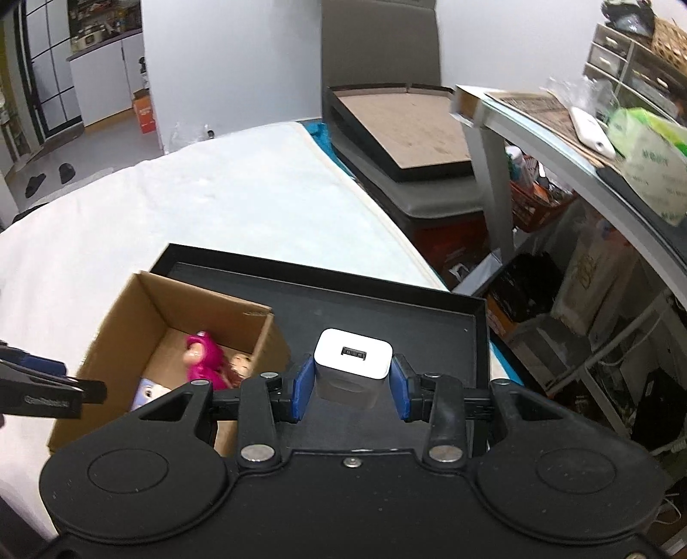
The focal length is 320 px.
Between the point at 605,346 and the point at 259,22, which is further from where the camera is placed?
the point at 259,22

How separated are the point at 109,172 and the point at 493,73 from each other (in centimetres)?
194.1

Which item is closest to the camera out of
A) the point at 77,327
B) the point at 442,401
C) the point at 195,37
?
the point at 442,401

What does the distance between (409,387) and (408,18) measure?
1.007 metres

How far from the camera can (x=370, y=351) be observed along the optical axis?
5.30 inches

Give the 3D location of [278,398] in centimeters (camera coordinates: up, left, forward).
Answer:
(-3.5, 2.3, 9.3)

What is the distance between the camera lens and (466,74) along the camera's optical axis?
2.486ft

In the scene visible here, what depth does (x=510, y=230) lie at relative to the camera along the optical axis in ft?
1.856

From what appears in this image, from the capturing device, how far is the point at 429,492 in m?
0.047

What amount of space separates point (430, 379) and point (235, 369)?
0.231 metres

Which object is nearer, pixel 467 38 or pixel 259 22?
pixel 467 38

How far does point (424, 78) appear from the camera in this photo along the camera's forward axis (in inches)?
32.24

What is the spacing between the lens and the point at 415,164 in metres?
0.623

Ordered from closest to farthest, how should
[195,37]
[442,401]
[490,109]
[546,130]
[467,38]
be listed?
[442,401] → [546,130] → [490,109] → [467,38] → [195,37]

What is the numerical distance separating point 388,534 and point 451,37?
3.576 ft

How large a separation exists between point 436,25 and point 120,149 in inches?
77.74

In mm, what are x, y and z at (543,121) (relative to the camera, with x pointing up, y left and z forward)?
(175, -206, 268)

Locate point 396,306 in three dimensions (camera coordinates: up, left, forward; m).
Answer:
(-0.027, -0.054, 0.382)

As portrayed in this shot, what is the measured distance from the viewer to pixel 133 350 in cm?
26.8

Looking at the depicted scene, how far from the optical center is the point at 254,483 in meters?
0.048

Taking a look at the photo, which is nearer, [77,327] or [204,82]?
[77,327]

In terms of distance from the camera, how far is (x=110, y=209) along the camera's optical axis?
19.09 inches

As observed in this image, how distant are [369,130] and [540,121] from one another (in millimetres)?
453
